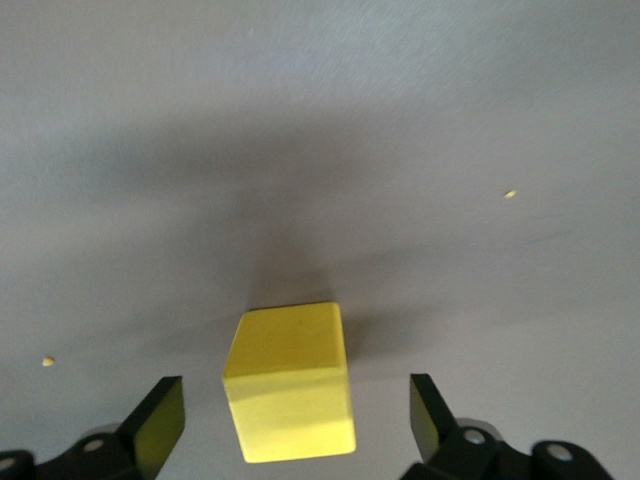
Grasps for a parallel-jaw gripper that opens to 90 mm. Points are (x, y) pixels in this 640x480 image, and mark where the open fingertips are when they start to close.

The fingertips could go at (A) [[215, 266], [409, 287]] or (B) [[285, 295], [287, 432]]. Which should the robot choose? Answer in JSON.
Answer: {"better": "B", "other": "misses"}

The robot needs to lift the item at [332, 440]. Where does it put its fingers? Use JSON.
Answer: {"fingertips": [[207, 338], [378, 392]]}

